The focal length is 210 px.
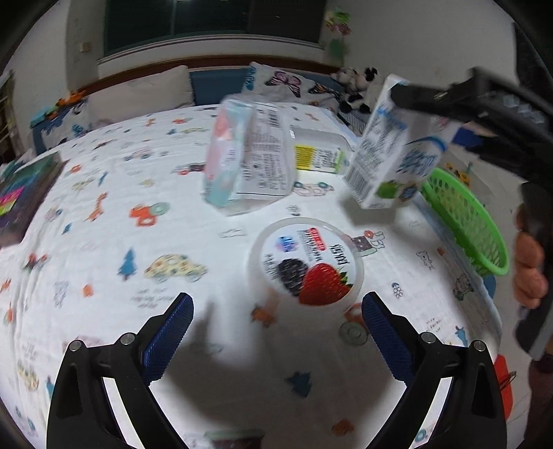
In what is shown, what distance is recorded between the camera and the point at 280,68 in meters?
1.169

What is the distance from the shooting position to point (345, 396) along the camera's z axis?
0.349ft

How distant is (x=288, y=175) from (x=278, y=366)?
0.183m

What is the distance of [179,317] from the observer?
0.090 m

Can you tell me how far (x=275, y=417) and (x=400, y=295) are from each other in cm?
14.2

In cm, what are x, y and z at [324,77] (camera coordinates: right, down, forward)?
(31.9, -104.1, 110.2)

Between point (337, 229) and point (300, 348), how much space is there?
4.46 inches

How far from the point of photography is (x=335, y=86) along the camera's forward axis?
1123 millimetres

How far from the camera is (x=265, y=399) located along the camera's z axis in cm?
10.4

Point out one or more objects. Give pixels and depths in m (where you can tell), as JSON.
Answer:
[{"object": "clear plastic package", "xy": [241, 155]}, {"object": "green mesh basket", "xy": [464, 220]}, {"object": "round yogurt cup", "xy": [306, 262], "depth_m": 0.155}]

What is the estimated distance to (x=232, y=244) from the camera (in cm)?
18.0

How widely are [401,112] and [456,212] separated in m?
0.458

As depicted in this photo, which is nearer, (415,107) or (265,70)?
(415,107)

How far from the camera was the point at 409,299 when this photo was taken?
0.528 feet

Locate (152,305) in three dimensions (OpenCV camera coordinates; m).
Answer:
(-0.092, 0.053, 0.134)

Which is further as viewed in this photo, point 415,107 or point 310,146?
point 310,146

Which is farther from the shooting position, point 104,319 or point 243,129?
point 243,129

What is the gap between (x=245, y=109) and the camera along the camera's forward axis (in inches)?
6.94
